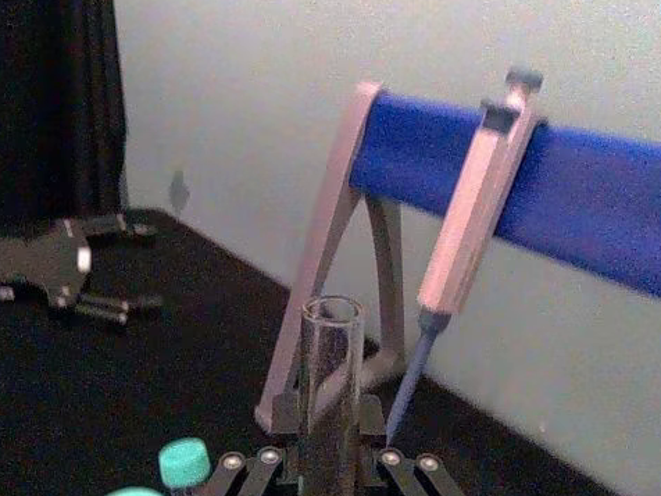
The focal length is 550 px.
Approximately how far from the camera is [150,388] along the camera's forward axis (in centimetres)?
48.8

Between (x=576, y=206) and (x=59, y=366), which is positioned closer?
(x=576, y=206)

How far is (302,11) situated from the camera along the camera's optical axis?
57.7 centimetres

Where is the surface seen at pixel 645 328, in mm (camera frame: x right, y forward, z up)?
(218, 390, -56)

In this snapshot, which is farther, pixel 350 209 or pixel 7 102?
pixel 7 102

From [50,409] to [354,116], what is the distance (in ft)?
1.138

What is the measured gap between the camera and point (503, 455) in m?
0.448

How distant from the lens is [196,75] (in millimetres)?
757

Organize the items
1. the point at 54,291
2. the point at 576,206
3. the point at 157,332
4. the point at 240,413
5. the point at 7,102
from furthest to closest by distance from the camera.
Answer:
the point at 7,102 → the point at 157,332 → the point at 240,413 → the point at 54,291 → the point at 576,206

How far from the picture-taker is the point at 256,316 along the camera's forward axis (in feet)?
2.036

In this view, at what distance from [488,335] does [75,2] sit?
83.2 cm

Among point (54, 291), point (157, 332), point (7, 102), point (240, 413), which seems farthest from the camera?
point (7, 102)

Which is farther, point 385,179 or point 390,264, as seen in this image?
point 390,264

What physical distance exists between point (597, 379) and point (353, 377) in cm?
34.9

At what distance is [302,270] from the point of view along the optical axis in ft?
1.391

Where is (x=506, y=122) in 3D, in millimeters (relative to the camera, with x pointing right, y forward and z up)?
(91, 286, 65)

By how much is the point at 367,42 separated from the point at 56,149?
0.676 m

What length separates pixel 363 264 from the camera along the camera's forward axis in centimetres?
59.0

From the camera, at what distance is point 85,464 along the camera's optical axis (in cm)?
39.9

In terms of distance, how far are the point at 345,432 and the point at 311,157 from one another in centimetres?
49.9

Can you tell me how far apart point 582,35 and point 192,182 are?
1.955 feet

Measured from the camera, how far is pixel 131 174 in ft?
3.265

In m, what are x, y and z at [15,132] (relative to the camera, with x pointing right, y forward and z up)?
(-0.533, 0.890, 0.195)
